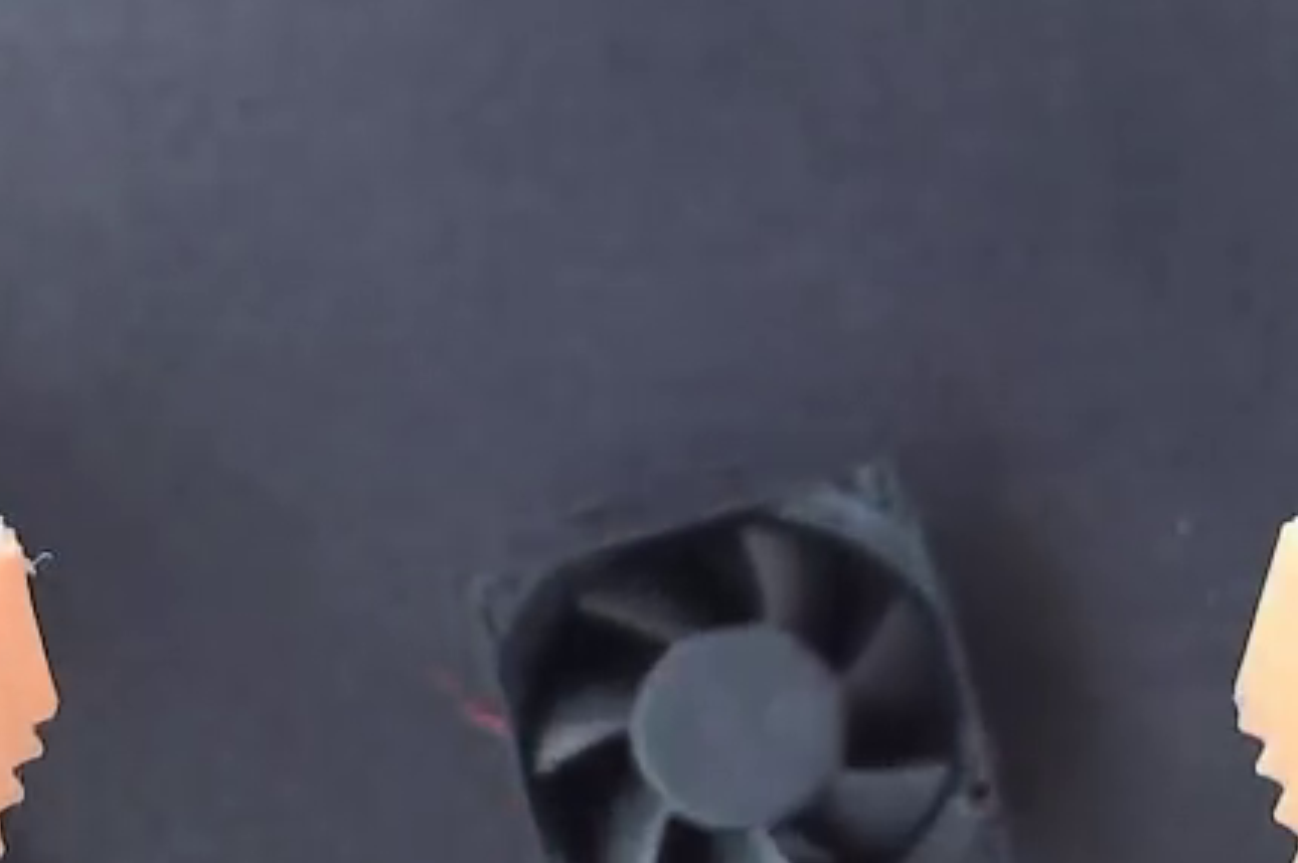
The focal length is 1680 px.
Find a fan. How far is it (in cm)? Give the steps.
Location: (741, 719)
Opposite edges: (529, 788), (951, 662)
Apparent size = √((951 − 529)² + (788 − 662)²) = 440 px
Physical size ≈ 9.0 cm
Depth = focal length × physical size ÷ apparent size = 1680 × 9.0 ÷ 440 = 34.4 cm
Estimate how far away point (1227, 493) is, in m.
0.358
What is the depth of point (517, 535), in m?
0.376
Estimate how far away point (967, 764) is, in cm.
31.9
